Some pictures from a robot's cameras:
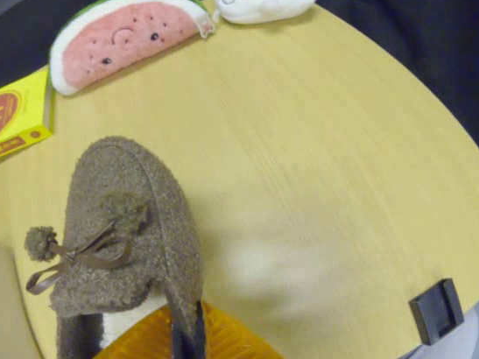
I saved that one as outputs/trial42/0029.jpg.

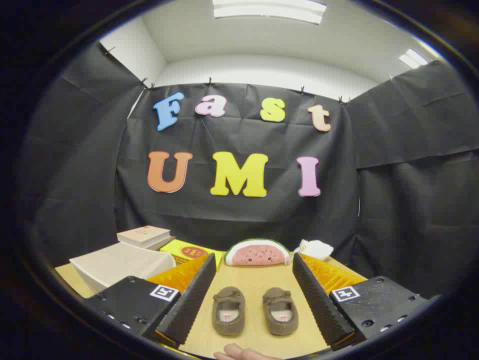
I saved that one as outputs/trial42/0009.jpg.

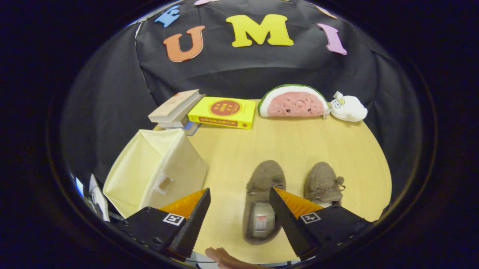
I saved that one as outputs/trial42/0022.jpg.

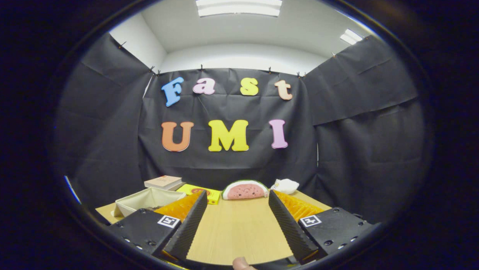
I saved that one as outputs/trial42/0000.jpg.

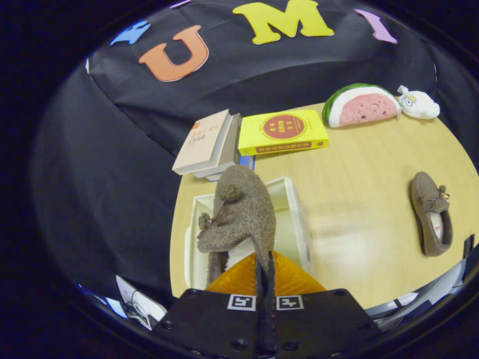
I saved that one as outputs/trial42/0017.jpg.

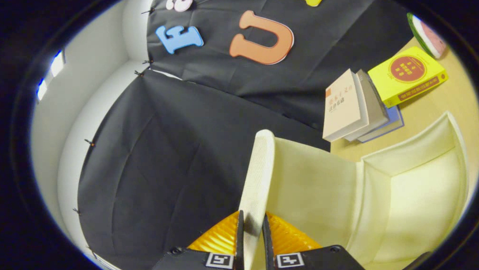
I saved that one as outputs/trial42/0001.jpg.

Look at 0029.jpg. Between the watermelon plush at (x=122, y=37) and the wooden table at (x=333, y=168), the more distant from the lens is the watermelon plush.
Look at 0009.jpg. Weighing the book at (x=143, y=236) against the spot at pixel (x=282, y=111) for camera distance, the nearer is the book at (x=143, y=236).
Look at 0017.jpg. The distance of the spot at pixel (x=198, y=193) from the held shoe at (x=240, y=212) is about forty-four centimetres.
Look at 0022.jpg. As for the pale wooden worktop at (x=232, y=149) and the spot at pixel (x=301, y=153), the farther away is the pale wooden worktop at (x=232, y=149).
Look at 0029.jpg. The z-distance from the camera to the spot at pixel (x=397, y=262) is twenty-six centimetres.
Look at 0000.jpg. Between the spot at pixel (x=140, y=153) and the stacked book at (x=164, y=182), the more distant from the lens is the spot at pixel (x=140, y=153).
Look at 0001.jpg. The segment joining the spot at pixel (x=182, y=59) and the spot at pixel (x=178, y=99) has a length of thirty-six centimetres.
